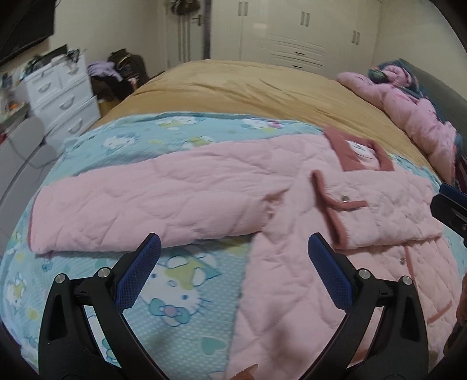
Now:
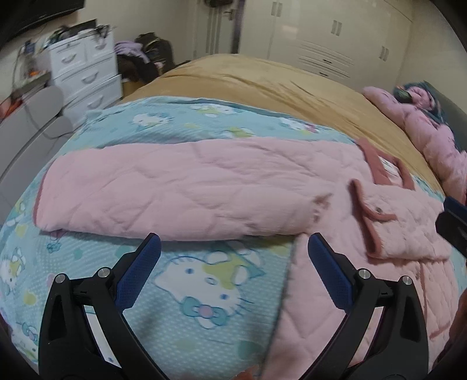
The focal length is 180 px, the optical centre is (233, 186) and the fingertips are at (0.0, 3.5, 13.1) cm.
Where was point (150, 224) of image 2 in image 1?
[116, 237]
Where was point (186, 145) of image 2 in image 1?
[147, 162]
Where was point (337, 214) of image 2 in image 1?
[295, 209]
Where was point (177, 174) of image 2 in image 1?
[137, 191]
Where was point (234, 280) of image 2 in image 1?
[192, 281]
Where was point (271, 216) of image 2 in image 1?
[217, 219]
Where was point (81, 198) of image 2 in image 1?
[63, 222]
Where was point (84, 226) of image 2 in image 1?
[68, 246]
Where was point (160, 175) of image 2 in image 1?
[124, 193]
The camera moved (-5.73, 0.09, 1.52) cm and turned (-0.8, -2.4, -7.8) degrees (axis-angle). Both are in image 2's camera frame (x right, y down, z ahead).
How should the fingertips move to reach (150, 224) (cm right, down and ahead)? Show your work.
Match in image 1: (116, 237)
Lens distortion: too large to triangulate
Depth ≈ 17.8 cm
Right of the camera ≈ -9.0 cm
Down from the camera ≈ 4.1 cm
Offset = (right, down, depth) - fingertips = (-9.0, 4.1, 17.8) - (0.0, 3.5, 13.1) = (-9.0, 0.6, 4.7) cm
Between the fingers? no
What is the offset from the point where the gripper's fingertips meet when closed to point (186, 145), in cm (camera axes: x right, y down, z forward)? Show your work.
Match in image 1: (147, 162)
Lens distortion: too large to triangulate
Depth ≈ 28.5 cm
Right of the camera ≈ -7.8 cm
Down from the camera ≈ -6.8 cm
Offset = (right, down, depth) - fingertips = (-7.8, -6.8, 28.5) - (0.0, 3.5, 13.1) = (-7.8, -10.3, 15.4) cm
Between the fingers? no
